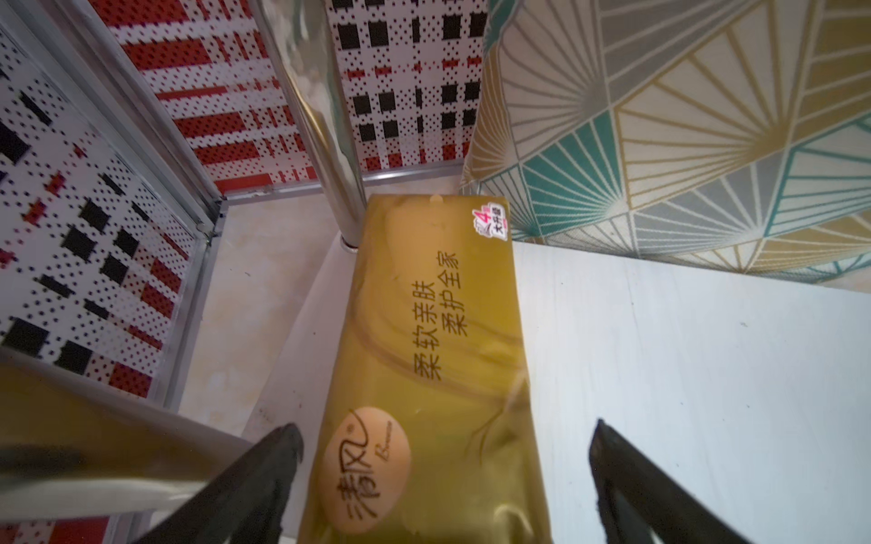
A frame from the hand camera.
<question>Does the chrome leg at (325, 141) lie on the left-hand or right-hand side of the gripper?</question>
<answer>left</answer>
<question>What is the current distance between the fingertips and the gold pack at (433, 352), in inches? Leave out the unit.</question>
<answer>1.2</answer>
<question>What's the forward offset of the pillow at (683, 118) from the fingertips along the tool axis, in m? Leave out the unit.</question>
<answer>0.102</answer>
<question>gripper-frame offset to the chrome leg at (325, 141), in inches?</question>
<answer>left 2.6, up 2.8, forward 5.0</answer>
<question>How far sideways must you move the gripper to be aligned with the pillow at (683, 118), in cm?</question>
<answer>right 11.9</answer>
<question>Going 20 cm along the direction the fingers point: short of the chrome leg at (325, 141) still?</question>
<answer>no</answer>
